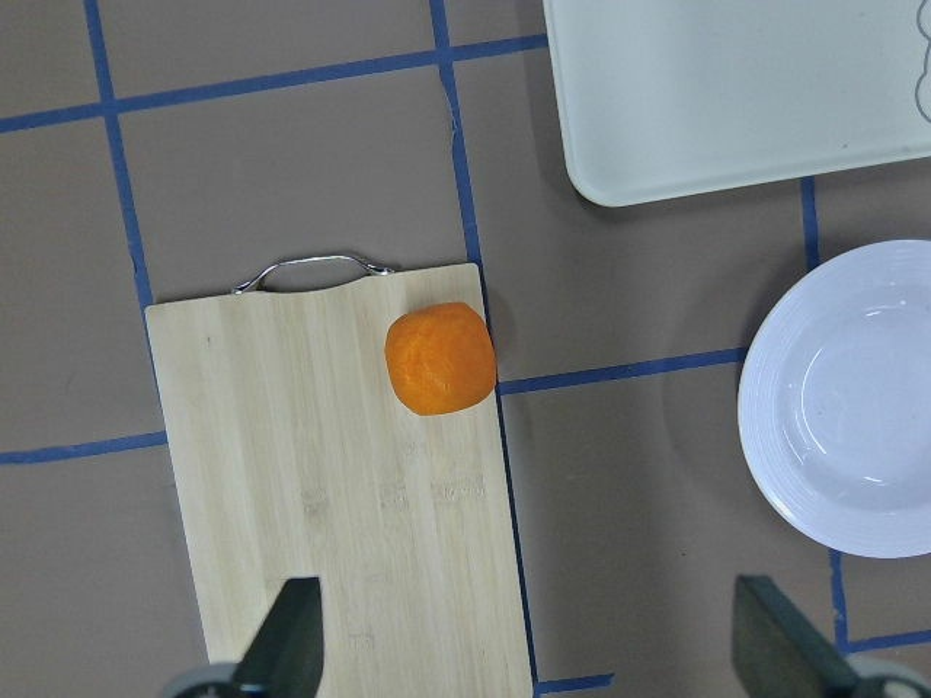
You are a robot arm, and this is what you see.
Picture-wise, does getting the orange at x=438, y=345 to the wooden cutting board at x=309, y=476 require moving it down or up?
down
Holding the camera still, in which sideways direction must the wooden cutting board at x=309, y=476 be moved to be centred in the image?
right
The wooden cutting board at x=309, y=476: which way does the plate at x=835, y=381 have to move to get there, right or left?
left
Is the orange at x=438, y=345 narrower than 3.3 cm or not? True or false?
false
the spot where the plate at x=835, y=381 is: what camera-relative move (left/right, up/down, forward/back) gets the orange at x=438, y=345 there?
28.2 cm right / 2.6 cm down / 7.4 cm forward
